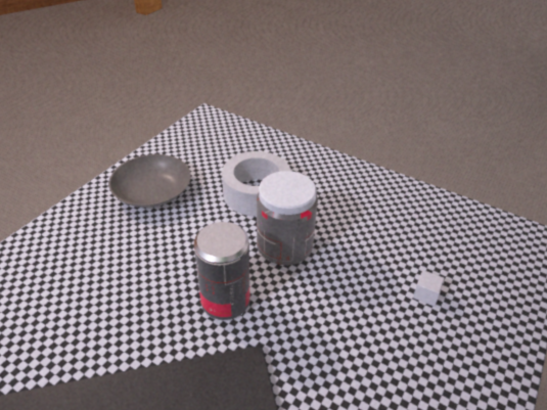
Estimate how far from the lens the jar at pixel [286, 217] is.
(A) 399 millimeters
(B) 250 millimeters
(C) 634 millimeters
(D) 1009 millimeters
(C) 634 millimeters
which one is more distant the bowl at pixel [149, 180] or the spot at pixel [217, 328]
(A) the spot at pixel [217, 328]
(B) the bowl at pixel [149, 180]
(B) the bowl at pixel [149, 180]
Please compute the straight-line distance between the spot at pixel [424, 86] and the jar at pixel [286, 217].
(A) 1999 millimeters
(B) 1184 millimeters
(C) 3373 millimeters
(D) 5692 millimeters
(A) 1999 millimeters
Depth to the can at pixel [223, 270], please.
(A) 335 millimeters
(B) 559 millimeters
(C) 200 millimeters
(B) 559 millimeters
